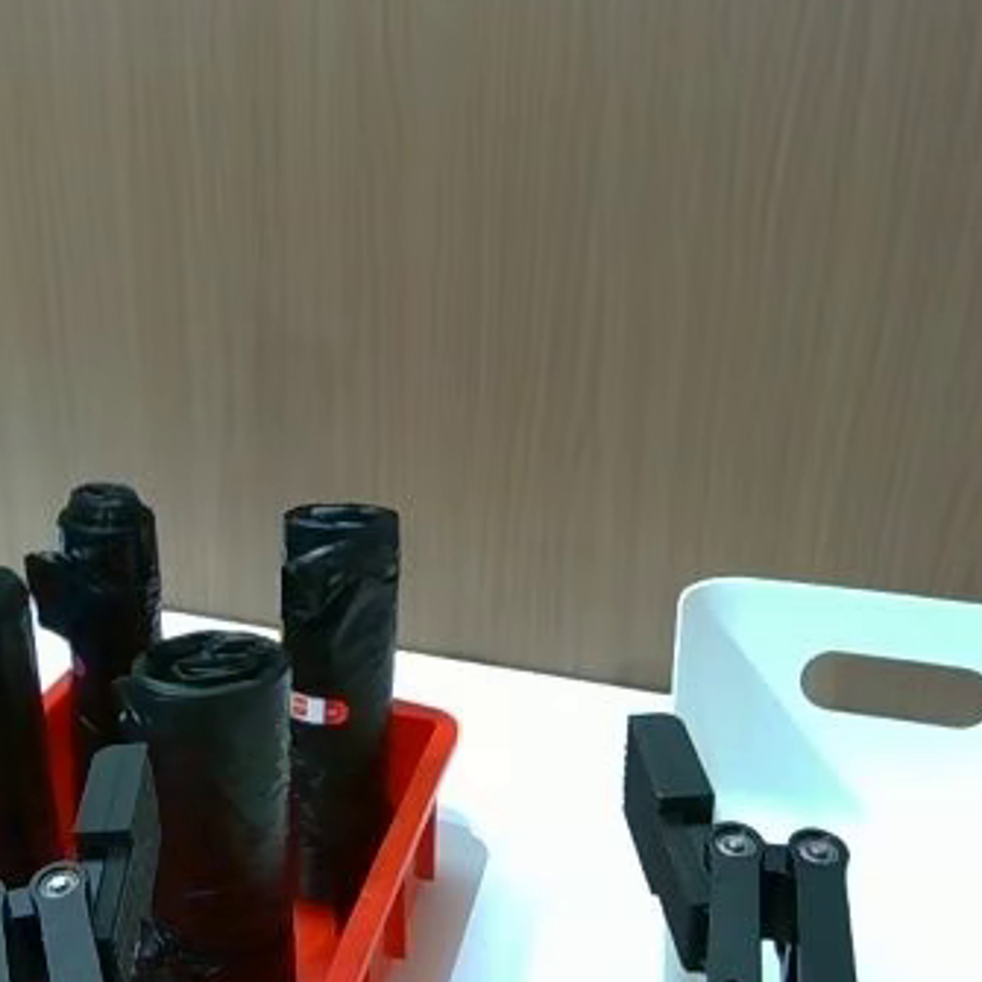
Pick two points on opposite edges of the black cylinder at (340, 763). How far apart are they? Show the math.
True size ~ 16.3 cm
Edges: (340, 505), (340, 907)
Apparent size = 907 - 505 = 402 px
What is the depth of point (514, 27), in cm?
54.6
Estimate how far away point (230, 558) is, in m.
0.681
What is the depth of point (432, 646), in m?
0.660
